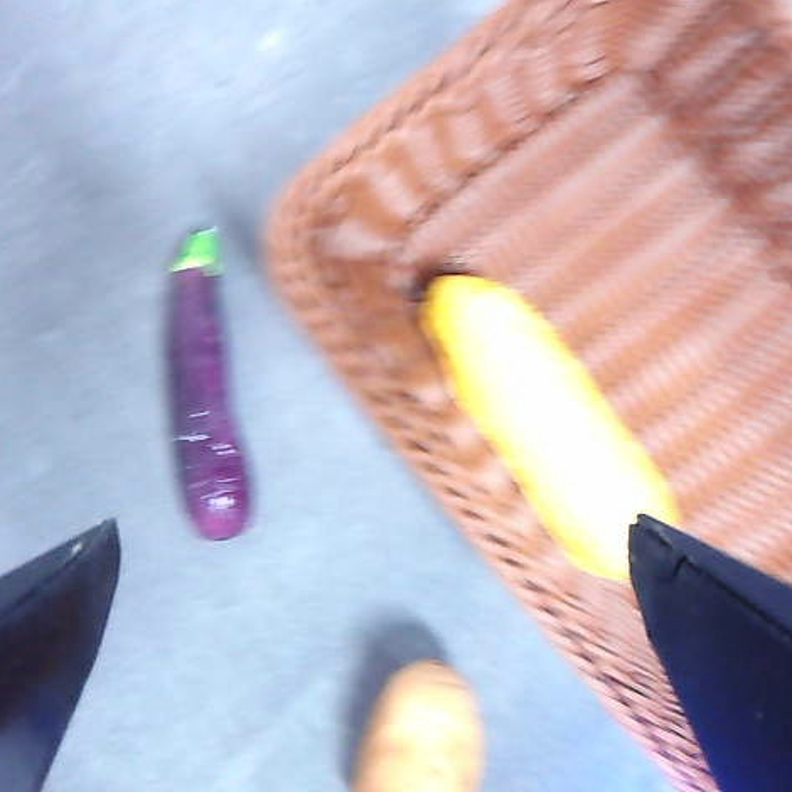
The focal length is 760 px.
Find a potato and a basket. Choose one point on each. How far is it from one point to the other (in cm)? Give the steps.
Potato: at (420, 735), depth: about 35.8 cm
Basket: at (765, 235), depth: about 37.4 cm
Offset in the image plane: about 29.1 cm
Depth offset = 37.4 - 35.8 = 1.6 cm
Distance = sqrt(offset in the image plane^2 + depth offset^2) = sqrt(29.1^2 + 1.6^2) = 29.1 cm
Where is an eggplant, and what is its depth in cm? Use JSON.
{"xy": [208, 430], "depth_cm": 38.6}
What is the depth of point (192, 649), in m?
0.40
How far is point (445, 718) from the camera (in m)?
0.36
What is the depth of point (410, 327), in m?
0.40
